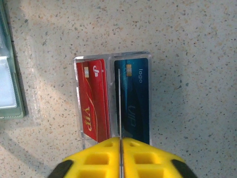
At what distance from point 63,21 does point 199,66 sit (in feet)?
0.562

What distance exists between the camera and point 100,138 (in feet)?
0.494

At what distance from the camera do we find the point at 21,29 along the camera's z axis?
169mm

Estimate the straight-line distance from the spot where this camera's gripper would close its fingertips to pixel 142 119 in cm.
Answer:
3.7

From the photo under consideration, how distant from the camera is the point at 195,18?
0.546 feet

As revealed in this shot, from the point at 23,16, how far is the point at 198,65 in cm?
21.6

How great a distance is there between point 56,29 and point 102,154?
15.6 centimetres

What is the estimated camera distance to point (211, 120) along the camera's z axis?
18.8 centimetres

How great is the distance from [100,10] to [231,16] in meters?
0.151

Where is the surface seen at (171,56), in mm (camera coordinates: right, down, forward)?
(63, -40, 174)

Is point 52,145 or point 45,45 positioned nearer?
point 45,45

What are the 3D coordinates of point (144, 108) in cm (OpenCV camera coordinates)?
(2.1, 1.5, 12.0)

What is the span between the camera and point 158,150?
7.1cm

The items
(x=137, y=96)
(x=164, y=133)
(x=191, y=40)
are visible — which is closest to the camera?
(x=137, y=96)

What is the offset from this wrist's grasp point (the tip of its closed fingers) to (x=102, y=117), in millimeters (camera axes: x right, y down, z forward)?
(-17, -9, 47)

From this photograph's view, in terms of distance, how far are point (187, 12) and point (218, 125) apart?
0.488 ft

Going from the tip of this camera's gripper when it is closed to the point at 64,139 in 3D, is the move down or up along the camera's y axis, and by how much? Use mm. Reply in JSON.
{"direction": "down", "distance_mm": 31}

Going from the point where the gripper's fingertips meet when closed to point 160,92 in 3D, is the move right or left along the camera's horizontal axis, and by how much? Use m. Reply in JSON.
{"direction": "right", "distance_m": 0.050}

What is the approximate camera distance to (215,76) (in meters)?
0.178

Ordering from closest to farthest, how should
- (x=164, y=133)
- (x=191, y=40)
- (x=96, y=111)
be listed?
(x=96, y=111) → (x=191, y=40) → (x=164, y=133)

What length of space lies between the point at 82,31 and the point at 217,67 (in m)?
0.168

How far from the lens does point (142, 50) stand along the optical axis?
0.173m

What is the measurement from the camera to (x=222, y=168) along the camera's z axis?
0.660 ft

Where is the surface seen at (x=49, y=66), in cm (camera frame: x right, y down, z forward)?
(-8.6, -2.9, 17.7)

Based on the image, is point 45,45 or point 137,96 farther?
point 45,45

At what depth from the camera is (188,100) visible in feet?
0.603

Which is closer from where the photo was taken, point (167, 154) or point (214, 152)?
point (167, 154)
